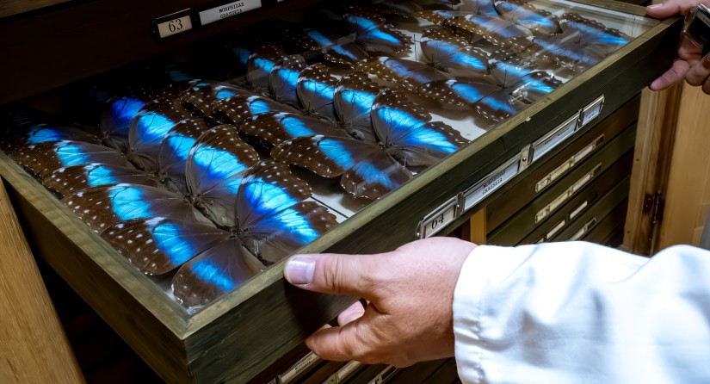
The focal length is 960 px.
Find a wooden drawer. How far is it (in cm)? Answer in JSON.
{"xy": [559, 164], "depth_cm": 117.9}
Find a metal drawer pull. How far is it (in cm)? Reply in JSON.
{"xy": [567, 194], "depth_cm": 125.6}
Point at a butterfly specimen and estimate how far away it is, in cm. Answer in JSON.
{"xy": [230, 245], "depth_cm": 74.9}
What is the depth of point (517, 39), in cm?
106.1
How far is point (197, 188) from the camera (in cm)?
81.8
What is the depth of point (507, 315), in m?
0.70
